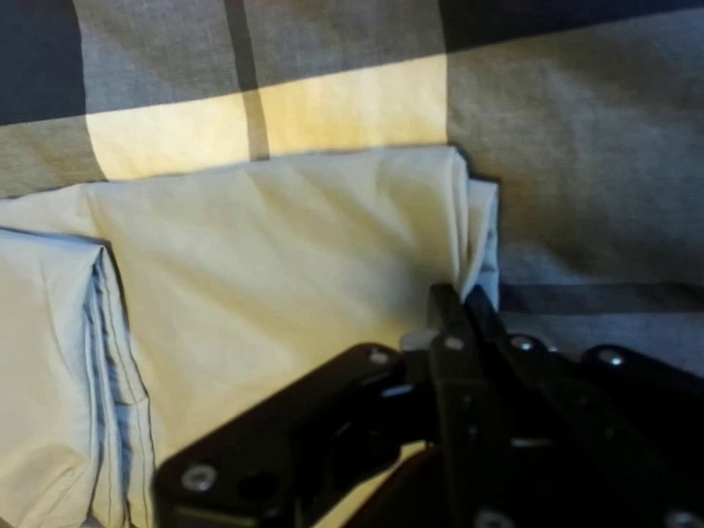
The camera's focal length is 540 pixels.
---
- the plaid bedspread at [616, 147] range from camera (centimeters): 14.8
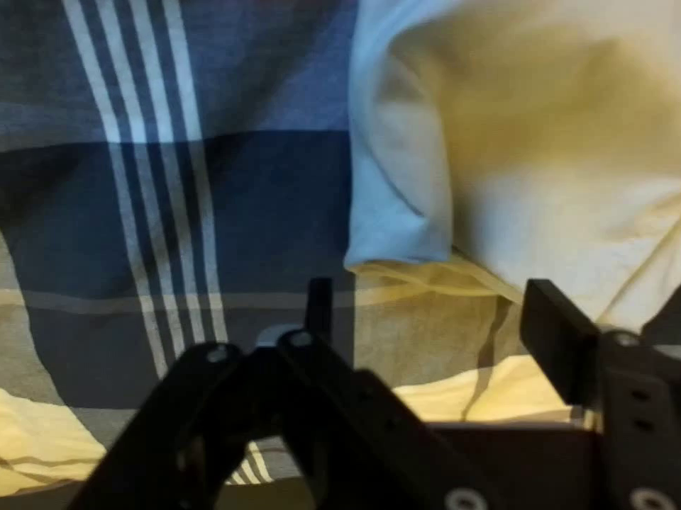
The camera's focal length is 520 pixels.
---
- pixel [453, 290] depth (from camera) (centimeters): 23.4
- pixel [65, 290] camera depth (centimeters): 24.4
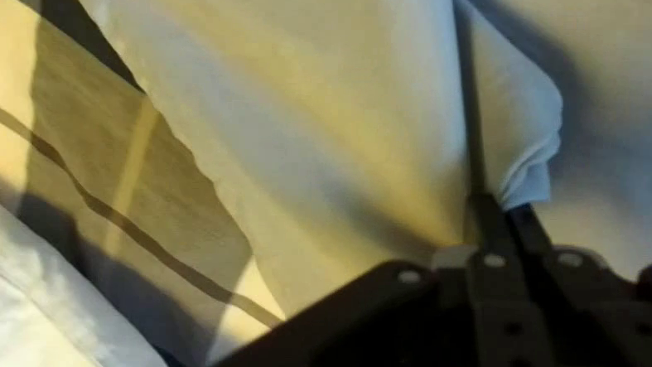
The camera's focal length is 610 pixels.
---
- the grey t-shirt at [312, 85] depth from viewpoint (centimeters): 21.1
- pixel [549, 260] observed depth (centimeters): 12.4
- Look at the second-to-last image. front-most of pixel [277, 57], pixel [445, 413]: pixel [277, 57]
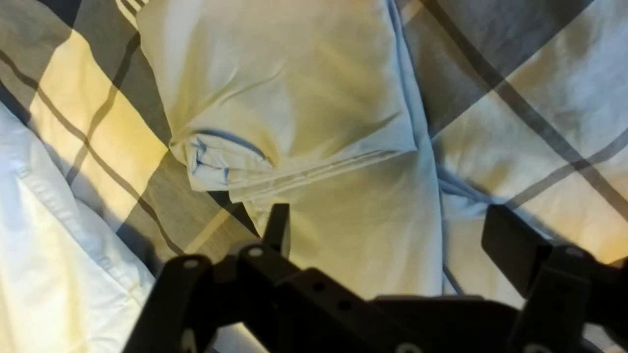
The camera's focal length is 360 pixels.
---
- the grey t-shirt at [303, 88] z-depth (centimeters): 25.7
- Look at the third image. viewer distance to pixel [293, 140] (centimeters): 21.9
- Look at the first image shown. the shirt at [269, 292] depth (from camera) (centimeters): 21.8
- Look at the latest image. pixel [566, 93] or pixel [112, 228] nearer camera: pixel [566, 93]
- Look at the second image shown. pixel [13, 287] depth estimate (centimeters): 24.6
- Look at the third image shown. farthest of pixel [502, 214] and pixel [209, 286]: pixel [209, 286]
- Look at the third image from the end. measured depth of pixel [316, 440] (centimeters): 10.5
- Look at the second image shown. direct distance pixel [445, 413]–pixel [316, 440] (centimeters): 21.4
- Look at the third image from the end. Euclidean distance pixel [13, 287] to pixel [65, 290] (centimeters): 2.6
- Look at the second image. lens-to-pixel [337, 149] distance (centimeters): 20.0
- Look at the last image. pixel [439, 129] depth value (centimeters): 26.3
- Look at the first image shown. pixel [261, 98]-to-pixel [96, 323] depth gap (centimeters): 4.0
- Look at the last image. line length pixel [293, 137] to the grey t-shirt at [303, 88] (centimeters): 3.6
